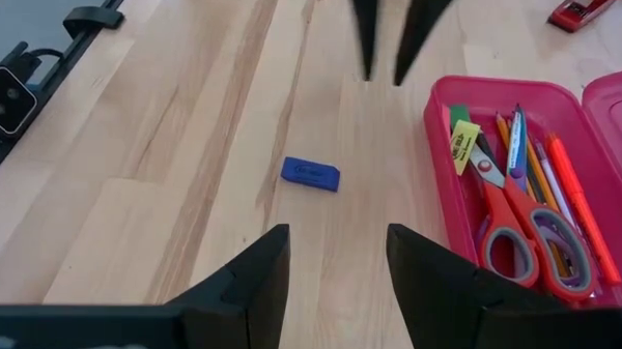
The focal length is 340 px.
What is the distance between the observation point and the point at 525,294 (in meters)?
0.062

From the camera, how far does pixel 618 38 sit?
0.440 meters

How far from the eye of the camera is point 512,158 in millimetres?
304

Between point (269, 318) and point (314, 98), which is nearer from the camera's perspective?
point (269, 318)

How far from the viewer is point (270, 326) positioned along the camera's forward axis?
7.4 cm

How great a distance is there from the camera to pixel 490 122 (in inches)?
13.55

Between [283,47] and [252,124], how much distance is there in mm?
120

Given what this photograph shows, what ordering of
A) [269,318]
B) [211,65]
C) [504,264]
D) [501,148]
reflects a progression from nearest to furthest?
[269,318] → [504,264] → [501,148] → [211,65]

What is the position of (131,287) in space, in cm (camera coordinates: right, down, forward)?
(-12.8, 8.0, 23.4)

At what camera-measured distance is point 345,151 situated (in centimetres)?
31.2

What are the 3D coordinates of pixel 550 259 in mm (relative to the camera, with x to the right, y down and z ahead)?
(169, 60, 236)

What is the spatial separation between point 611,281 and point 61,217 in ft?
1.389

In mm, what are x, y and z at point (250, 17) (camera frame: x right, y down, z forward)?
(-74, -192, 410)

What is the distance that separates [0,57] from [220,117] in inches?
9.65

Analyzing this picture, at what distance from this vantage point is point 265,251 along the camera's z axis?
0.271 feet

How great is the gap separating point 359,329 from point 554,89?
0.969ft

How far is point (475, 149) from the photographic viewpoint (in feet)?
1.000

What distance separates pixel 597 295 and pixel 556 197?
0.082 metres

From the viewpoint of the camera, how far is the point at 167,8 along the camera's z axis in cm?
40.9

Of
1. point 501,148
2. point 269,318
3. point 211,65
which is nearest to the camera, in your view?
point 269,318

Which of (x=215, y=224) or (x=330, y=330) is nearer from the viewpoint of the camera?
(x=330, y=330)

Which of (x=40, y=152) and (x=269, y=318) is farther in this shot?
(x=40, y=152)

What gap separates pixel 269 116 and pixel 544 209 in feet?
0.806
